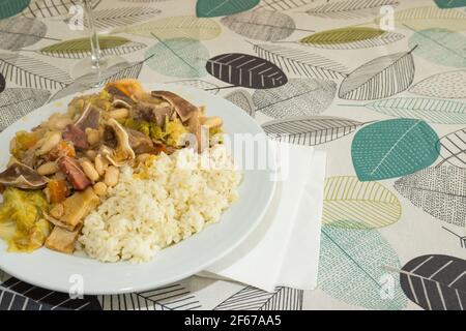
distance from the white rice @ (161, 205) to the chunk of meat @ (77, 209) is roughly 66 millimetres
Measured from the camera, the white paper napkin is 709 millimetres away.
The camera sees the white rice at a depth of 677 millimetres.
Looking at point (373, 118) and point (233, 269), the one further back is point (373, 118).
